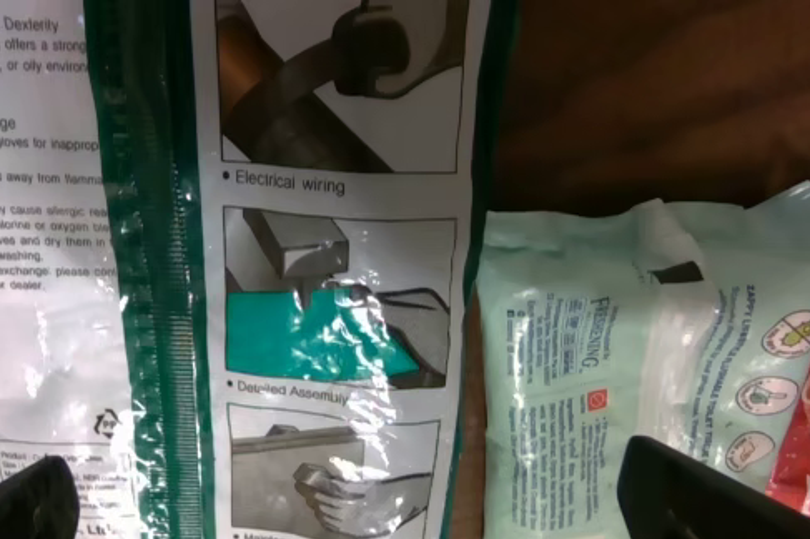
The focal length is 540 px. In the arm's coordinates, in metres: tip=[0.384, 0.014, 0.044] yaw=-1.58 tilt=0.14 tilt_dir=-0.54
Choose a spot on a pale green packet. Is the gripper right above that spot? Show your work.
Pale green packet: pixel (596, 293)
Spot straight below the gripper: (324, 405)
Gap right in the picture: about 0.061 m
Gap up in the picture: about 0.027 m
Picture right, in the arm's axes = (cos(yaw), sin(yaw)) = (cos(-1.58), sin(-1.58)) = (-0.009, -1.000)
Picture up, in the arm's axes = (-sin(yaw), cos(yaw)) = (1.000, -0.009)
Move = gap right * picture right + gap up * picture up = 0.061 * (-0.009, -1.000) + 0.027 * (1.000, -0.009) = (0.026, -0.061) m
Target = tip + move = (0.384, 0.014) + (0.026, -0.061) = (0.410, -0.047) m
Length of the move = sqrt(0.026^2 + (-0.061)^2) = 0.066 m
Lined up (within 0.02 m)? 0.066 >= 0.02, so no
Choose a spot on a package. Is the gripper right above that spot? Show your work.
Package: pixel (300, 113)
Spot straight below the gripper: (324, 405)
Gap right in the picture: about -0.005 m
Gap up in the picture: about 0.064 m
Picture right, in the arm's axes = (cos(yaw), sin(yaw)) = (cos(-1.58), sin(-1.58)) = (-0.009, -1.000)
Picture up, in the arm's axes = (-sin(yaw), cos(yaw)) = (1.000, -0.009)
Move = gap right * picture right + gap up * picture up = -0.005 * (-0.009, -1.000) + 0.064 * (1.000, -0.009) = (0.064, 0.004) m
Target = tip + move = (0.384, 0.014) + (0.064, 0.004) = (0.448, 0.018) m
Length of the move = sqrt(0.064^2 + 0.004^2) = 0.064 m
Lined up (within 0.02 m)? 0.064 >= 0.02, so no
